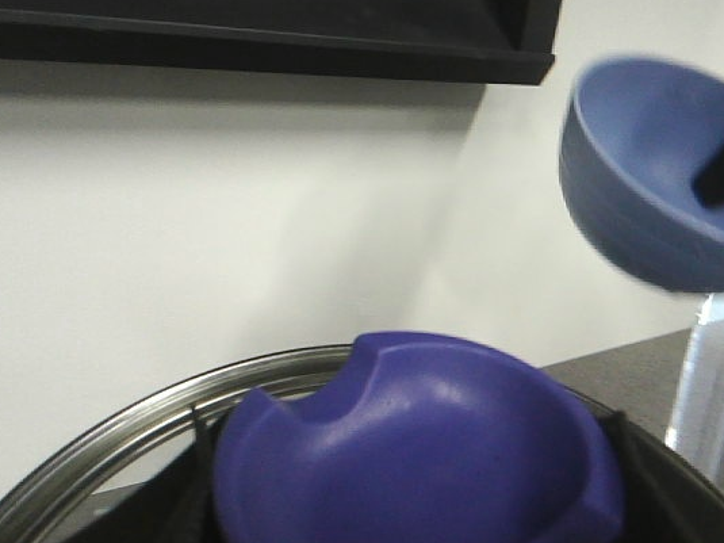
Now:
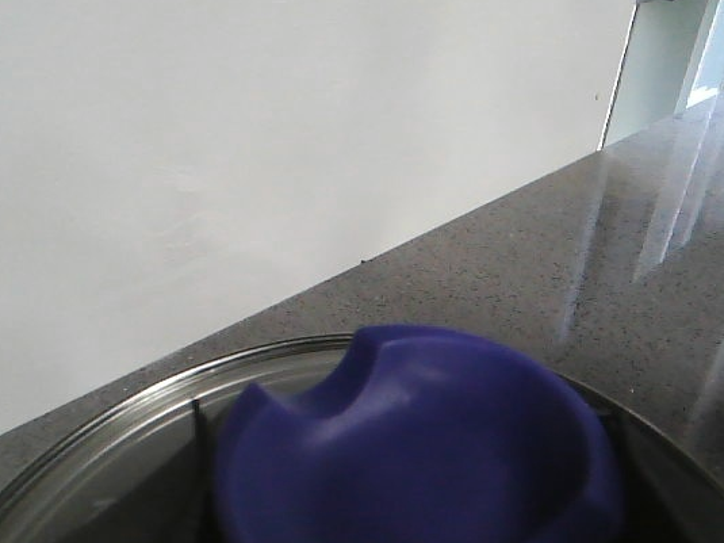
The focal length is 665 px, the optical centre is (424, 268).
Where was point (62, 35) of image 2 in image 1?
[315, 223]
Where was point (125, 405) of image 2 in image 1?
moved
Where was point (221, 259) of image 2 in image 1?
hidden
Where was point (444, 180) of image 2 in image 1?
[545, 333]
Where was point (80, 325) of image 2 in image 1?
hidden
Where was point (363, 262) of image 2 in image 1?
hidden
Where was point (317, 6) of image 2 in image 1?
[458, 210]
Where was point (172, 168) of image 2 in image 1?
[358, 301]
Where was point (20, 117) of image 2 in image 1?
[287, 264]
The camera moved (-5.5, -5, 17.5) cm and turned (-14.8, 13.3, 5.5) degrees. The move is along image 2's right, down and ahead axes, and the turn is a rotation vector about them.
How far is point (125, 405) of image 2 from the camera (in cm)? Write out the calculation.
Match in image 1: it moved, so can't triangulate
Depth by eye ≈ 16.2 cm
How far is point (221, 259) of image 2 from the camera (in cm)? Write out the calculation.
Match in image 1: hidden, so can't triangulate
Depth by eye ≈ 39.3 cm
